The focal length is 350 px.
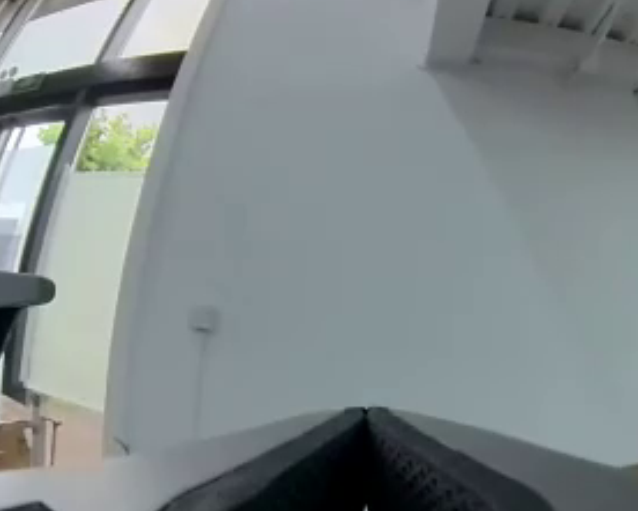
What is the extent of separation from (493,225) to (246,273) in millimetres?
927

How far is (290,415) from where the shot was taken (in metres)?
1.135

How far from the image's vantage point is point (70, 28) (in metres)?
2.304

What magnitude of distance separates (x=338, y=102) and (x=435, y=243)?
0.720 metres

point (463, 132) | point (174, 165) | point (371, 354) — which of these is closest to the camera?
point (371, 354)

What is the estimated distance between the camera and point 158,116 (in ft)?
6.146

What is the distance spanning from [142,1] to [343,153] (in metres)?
2.326

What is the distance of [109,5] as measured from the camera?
229.4cm

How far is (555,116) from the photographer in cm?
124.1

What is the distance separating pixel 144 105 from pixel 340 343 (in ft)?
5.941

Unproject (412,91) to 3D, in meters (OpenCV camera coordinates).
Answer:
(0.389, -0.704, 1.353)

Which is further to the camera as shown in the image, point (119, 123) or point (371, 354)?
point (119, 123)

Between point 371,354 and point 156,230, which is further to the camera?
point 156,230

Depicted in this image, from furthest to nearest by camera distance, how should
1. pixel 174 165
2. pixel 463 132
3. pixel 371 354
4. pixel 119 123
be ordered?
pixel 119 123 → pixel 174 165 → pixel 463 132 → pixel 371 354

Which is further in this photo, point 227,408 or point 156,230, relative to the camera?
point 156,230

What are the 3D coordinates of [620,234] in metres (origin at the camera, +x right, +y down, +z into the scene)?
(1.206, -0.070, 1.092)

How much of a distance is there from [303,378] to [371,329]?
28.0cm

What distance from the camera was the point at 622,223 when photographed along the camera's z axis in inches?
43.31

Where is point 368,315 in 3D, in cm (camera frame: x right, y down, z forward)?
(16.7, 20.6, 117.0)

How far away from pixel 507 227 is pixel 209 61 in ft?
5.124

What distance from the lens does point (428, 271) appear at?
3.850 feet

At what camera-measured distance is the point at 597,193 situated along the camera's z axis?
1.143 meters

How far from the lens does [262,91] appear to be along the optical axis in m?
1.454
